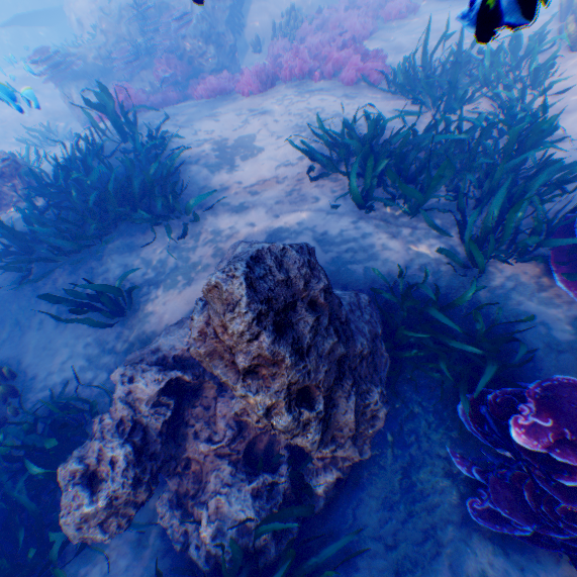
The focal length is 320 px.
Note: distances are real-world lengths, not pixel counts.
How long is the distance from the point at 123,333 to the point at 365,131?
20.3 feet

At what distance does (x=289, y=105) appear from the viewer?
8.02 m

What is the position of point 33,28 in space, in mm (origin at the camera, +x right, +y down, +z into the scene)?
(-18590, -18950, 22316)

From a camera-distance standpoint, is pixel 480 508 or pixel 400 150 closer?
pixel 480 508

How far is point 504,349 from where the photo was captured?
3962 mm

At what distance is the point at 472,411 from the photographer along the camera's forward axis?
11.4 feet

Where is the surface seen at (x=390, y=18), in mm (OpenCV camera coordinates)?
(3597, -9583, 11406)

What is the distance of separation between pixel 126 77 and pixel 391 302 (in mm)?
13281

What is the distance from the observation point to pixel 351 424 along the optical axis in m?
3.16

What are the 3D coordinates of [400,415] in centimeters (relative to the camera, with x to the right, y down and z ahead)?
(133, 151, 395)

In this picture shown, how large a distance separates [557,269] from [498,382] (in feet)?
5.58

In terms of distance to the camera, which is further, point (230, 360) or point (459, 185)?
point (459, 185)

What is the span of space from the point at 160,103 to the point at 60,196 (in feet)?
19.5

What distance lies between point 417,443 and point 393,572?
1.24 metres

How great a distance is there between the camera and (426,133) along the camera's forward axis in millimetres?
5877

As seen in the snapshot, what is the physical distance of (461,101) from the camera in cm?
668

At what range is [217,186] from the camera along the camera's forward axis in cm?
664

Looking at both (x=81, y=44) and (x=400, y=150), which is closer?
(x=400, y=150)

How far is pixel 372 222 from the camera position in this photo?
524 centimetres

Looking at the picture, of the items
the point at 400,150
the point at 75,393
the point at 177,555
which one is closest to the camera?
the point at 177,555

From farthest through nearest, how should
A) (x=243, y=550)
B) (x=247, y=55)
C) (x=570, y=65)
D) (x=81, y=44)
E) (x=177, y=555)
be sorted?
1. (x=81, y=44)
2. (x=247, y=55)
3. (x=570, y=65)
4. (x=177, y=555)
5. (x=243, y=550)

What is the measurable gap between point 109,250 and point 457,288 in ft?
19.2

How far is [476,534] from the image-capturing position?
3.36 meters
